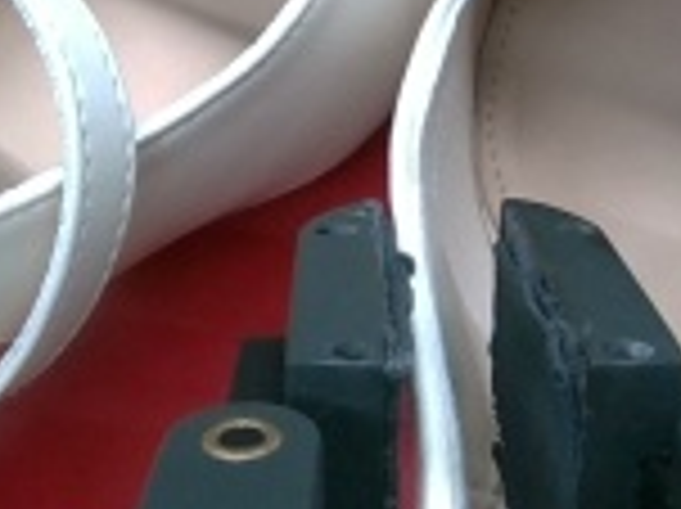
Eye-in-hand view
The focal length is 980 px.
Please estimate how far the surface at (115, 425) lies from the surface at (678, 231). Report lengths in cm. 10 cm
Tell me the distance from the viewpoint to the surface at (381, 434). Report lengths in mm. 78 mm
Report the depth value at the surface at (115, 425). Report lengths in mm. 176 mm
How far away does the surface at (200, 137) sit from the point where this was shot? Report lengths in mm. 126 mm
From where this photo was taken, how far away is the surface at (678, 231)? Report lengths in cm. 14 cm
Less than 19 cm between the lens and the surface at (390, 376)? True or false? True
